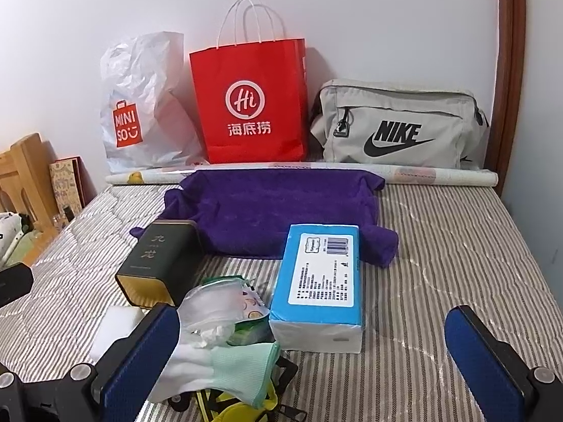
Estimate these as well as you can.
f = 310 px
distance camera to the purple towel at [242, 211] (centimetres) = 53
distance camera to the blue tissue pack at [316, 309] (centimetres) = 29
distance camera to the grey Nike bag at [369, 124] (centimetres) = 60
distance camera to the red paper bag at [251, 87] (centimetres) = 59
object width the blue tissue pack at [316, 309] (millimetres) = 88
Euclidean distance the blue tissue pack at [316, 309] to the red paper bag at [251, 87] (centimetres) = 48
